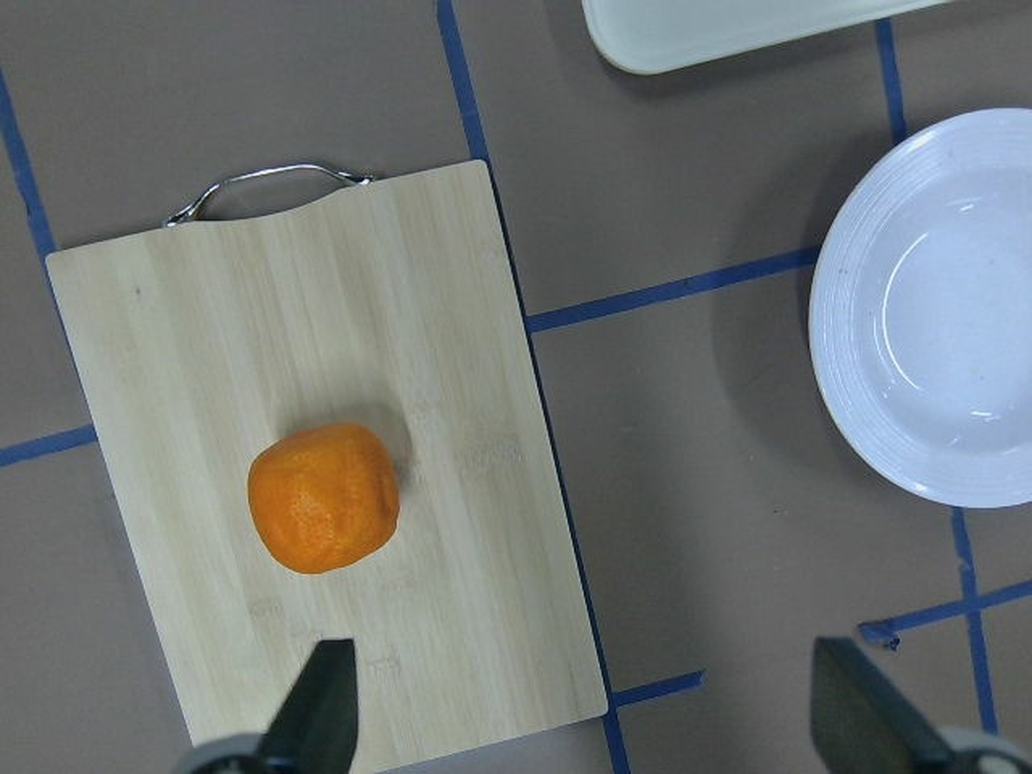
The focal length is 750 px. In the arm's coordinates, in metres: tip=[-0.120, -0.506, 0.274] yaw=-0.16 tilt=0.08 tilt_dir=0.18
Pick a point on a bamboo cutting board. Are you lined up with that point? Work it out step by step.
Bamboo cutting board: pixel (360, 305)
Spot straight below the gripper: (510, 450)
Offset right in the image ≈ -0.080 m
Offset up in the image ≈ 0.084 m
Image right, in the arm's axes = (cos(yaw), sin(yaw)) = (cos(-0.16), sin(-0.16)) = (0.987, -0.159)
Image up, in the arm's axes = (-sin(yaw), cos(yaw)) = (0.159, 0.987)
Move = offset right * image right + offset up * image up = -0.080 * (0.987, -0.159) + 0.084 * (0.159, 0.987) = (-0.066, 0.096) m
Target = tip + move = (-0.120, -0.506) + (-0.066, 0.096) = (-0.186, -0.410) m
Length of the move = sqrt((-0.066)^2 + 0.096^2) = 0.116 m
Lined up (within 0.02 m)? 0.116 >= 0.02, so no
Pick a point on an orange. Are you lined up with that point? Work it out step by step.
Orange: pixel (320, 484)
Spot straight below the gripper: (510, 450)
Offset right in the image ≈ -0.094 m
Offset up in the image ≈ -0.002 m
Image right, in the arm's axes = (cos(yaw), sin(yaw)) = (cos(-0.16), sin(-0.16)) = (0.987, -0.159)
Image up, in the arm's axes = (-sin(yaw), cos(yaw)) = (0.159, 0.987)
Move = offset right * image right + offset up * image up = -0.094 * (0.987, -0.159) + (-0.002) * (0.159, 0.987) = (-0.093, 0.013) m
Target = tip + move = (-0.120, -0.506) + (-0.093, 0.013) = (-0.213, -0.493) m
Length of the move = sqrt((-0.093)^2 + 0.013^2) = 0.094 m
Lined up (within 0.02 m)? 0.094 >= 0.02, so no
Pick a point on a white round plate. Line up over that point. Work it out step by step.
White round plate: pixel (923, 281)
Spot straight below the gripper: (510, 450)
Offset right in the image ≈ 0.244 m
Offset up in the image ≈ 0.091 m
Image right, in the arm's axes = (cos(yaw), sin(yaw)) = (cos(-0.16), sin(-0.16)) = (0.987, -0.159)
Image up, in the arm's axes = (-sin(yaw), cos(yaw)) = (0.159, 0.987)
Move = offset right * image right + offset up * image up = 0.244 * (0.987, -0.159) + 0.091 * (0.159, 0.987) = (0.255, 0.051) m
Target = tip + move = (-0.120, -0.506) + (0.255, 0.051) = (0.135, -0.455) m
Length of the move = sqrt(0.255^2 + 0.051^2) = 0.260 m
Lined up already (within 0.02 m)? 0.260 >= 0.02, so no
